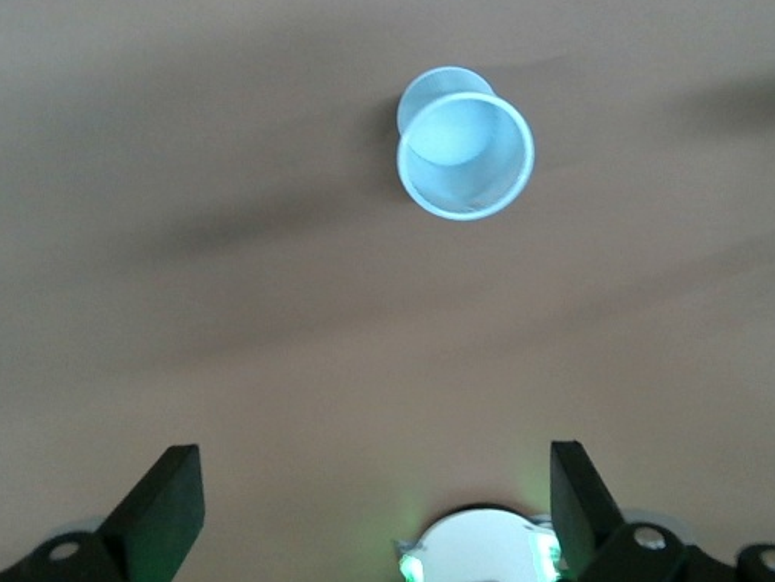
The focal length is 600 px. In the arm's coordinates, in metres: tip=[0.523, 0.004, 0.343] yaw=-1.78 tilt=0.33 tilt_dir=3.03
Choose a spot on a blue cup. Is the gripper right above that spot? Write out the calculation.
Blue cup: at (467, 143)
Where the gripper would land: (382, 125)
Error right in the image ≈ 0.069 m
Error up in the image ≈ -0.014 m
Image right, in the arm's axes = (cos(yaw), sin(yaw)) = (cos(-1.78), sin(-1.78)) = (-0.208, -0.978)
Image up, in the arm's axes = (-sin(yaw), cos(yaw)) = (0.978, -0.208)
Move = error right × image right + error up × image up = 0.069 × (-0.208, -0.978) + (-0.014) × (0.978, -0.208) = (-0.028, -0.065) m
Target = tip + move = (0.523, 0.004) + (-0.028, -0.065) = (0.495, -0.061) m
Length of the move = √((-0.028)² + (-0.065)²) = 0.071 m
Lined up (within 0.02 m)? 0.071 ≥ 0.02, so no
